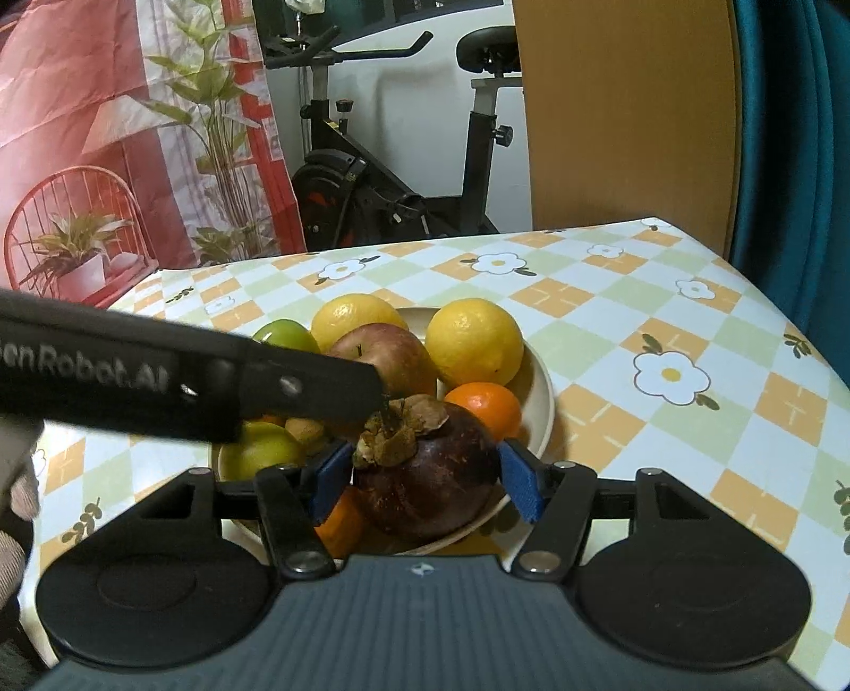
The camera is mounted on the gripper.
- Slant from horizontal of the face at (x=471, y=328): 18 degrees
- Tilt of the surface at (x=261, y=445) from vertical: 79 degrees
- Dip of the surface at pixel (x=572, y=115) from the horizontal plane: 89 degrees
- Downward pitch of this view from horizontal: 34 degrees
